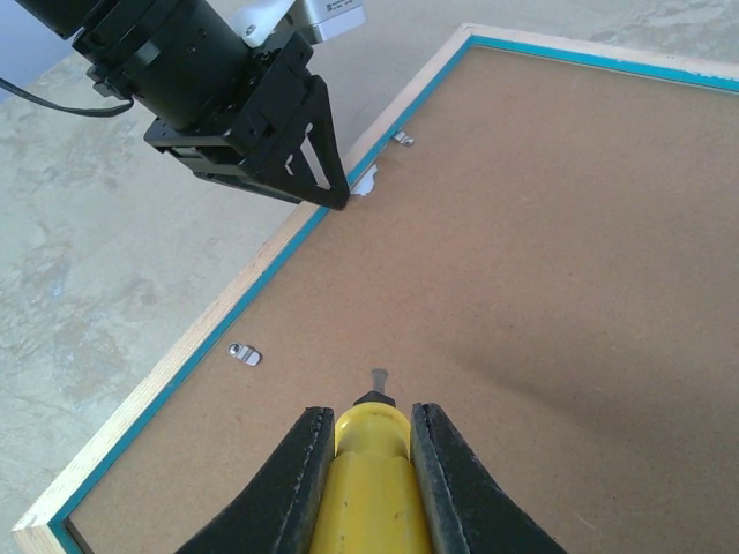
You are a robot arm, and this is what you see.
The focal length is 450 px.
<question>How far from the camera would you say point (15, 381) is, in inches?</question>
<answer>11.3</answer>
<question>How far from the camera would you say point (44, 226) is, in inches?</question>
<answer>14.5</answer>
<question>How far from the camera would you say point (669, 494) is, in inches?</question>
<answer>6.9</answer>
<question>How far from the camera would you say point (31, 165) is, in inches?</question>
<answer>16.7</answer>
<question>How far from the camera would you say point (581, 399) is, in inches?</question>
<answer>7.9</answer>
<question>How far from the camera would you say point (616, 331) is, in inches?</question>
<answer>8.3</answer>
